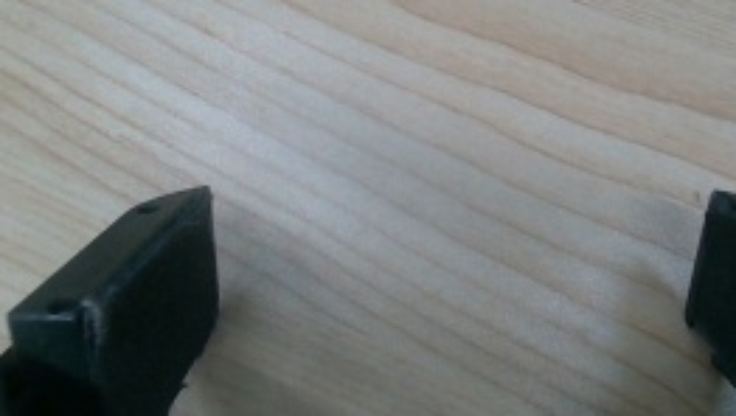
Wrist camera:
Q: how far away is the worktop at x=501, y=32 from the camera in this shot
Use mm.
A: 138 mm
Q: Check which of point x=1, y=18 and point x=723, y=164 is farther from the camera.
A: point x=1, y=18
Q: How far off is point x=29, y=172 from whoever took this picture? Use mm.
A: 129 mm
Q: What's the range from the camera to point x=512, y=102? Use mm.
A: 130 mm
